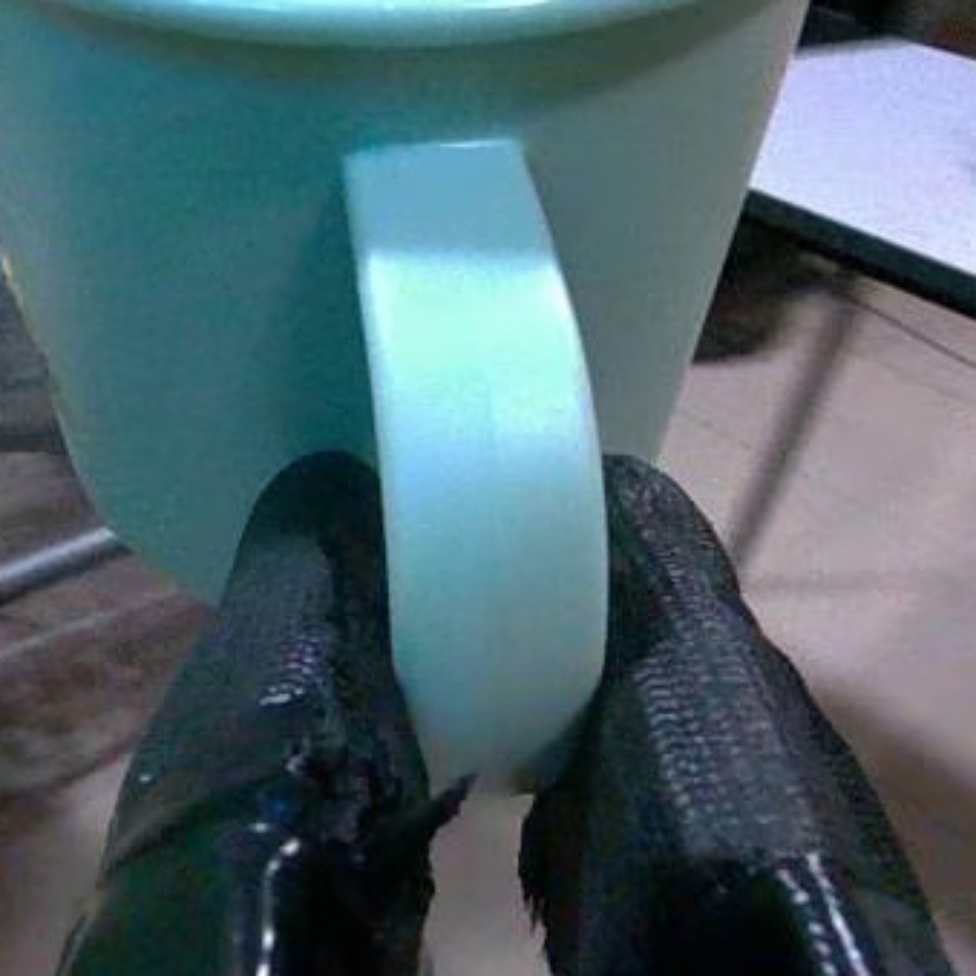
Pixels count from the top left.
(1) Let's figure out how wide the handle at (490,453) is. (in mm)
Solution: 12 millimetres
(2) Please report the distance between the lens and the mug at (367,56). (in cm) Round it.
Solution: 7 centimetres
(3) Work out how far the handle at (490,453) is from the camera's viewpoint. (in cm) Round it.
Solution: 6 centimetres
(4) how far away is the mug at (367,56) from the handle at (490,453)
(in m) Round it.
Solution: 0.03 metres
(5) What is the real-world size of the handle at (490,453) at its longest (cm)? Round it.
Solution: 4 centimetres
